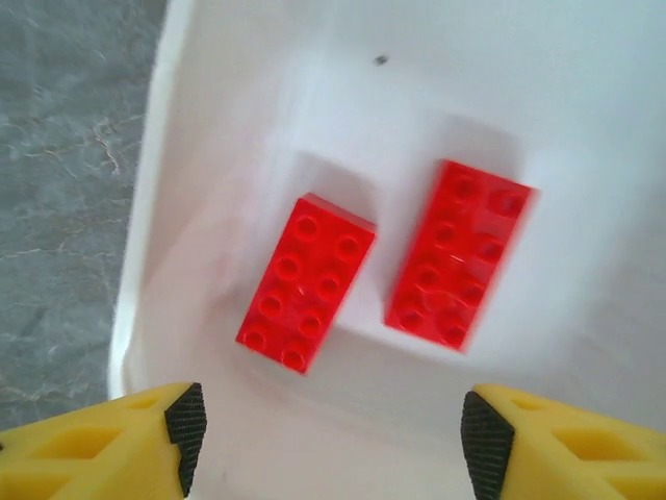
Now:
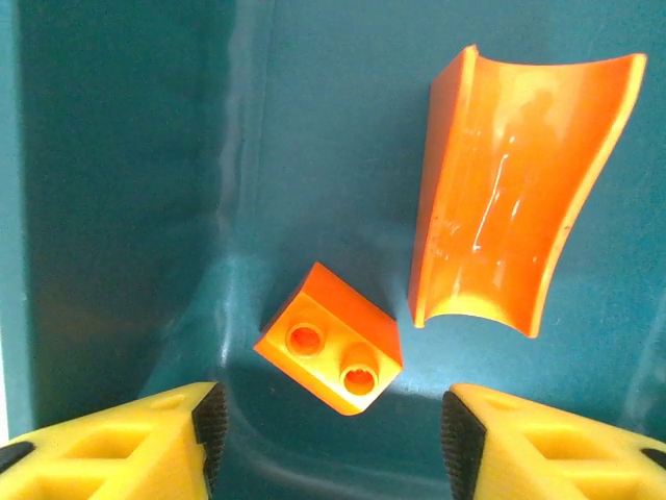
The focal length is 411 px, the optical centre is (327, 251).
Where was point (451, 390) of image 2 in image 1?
on the gripper
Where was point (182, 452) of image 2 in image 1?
on the gripper
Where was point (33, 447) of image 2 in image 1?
on the gripper
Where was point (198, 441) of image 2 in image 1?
on the gripper
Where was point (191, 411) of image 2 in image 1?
on the gripper
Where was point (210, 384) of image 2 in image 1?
on the gripper
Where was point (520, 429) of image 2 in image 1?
on the gripper
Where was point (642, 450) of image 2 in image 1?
on the gripper
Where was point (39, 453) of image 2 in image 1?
on the gripper
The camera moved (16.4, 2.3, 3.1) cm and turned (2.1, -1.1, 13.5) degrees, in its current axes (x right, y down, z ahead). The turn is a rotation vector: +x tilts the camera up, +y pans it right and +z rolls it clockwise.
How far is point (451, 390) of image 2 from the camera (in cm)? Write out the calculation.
Match in image 1: it moves with the camera, so can't triangulate
Estimated depth: about 8.8 cm
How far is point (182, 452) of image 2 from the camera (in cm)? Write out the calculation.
Match in image 1: it moves with the camera, so can't triangulate
Estimated depth: about 7.0 cm
